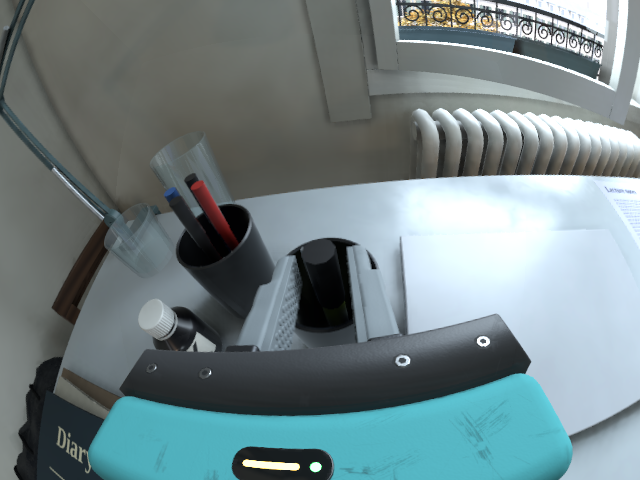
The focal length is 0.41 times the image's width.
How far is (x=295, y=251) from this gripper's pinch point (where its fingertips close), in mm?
31

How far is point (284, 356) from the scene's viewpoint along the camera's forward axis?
0.205 feet

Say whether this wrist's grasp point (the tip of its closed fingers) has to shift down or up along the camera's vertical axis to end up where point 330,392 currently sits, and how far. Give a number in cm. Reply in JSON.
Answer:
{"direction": "down", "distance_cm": 1.8}

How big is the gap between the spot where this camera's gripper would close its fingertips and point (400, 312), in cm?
12.3

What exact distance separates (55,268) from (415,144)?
1.088m

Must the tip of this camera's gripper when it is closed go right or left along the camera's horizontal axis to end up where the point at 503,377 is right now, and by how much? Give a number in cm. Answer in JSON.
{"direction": "right", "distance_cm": 3.8}

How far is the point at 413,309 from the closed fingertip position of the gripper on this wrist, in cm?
11.3

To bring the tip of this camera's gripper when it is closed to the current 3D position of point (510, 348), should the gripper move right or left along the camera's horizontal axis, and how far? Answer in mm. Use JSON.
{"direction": "right", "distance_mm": 43}

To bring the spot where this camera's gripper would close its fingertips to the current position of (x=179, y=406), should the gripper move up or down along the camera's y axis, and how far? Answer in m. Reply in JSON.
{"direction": "down", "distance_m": 0.027}

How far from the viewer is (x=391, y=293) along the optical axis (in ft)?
0.819

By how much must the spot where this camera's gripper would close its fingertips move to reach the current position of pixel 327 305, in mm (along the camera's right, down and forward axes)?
(3, 26, 9)

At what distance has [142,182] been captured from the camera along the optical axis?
2.407 feet

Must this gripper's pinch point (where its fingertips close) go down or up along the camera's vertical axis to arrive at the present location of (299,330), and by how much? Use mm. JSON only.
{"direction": "down", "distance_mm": 35}

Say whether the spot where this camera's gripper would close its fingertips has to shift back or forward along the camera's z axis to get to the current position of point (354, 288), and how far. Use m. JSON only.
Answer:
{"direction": "back", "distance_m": 0.044}

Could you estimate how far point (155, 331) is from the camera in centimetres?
17.2

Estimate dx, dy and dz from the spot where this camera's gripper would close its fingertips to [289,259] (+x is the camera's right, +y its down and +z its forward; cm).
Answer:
(-1.9, -0.4, -0.7)

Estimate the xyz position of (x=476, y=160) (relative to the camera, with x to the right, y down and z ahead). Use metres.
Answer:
(0.301, -0.153, 0.426)

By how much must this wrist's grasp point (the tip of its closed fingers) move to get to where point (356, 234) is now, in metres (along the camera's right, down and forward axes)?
(0.041, -0.022, 0.157)

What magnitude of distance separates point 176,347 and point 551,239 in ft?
1.331

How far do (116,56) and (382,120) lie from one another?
717 mm
